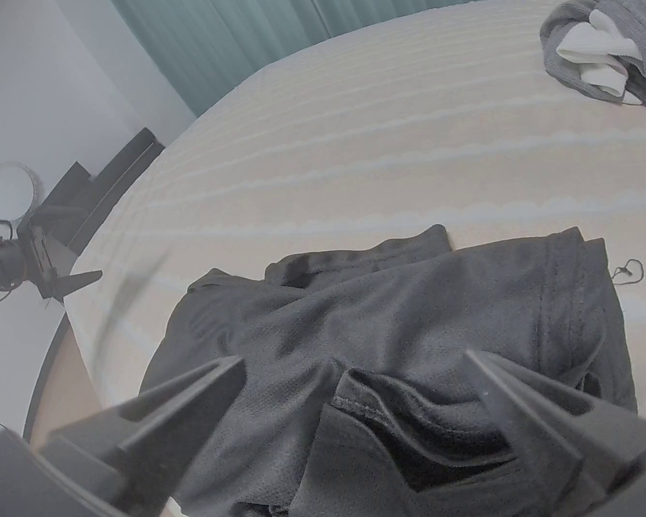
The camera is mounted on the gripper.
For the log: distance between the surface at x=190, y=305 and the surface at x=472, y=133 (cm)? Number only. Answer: 29.2
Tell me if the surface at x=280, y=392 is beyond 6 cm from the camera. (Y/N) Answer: Y
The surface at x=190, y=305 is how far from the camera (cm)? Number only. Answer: 18.7
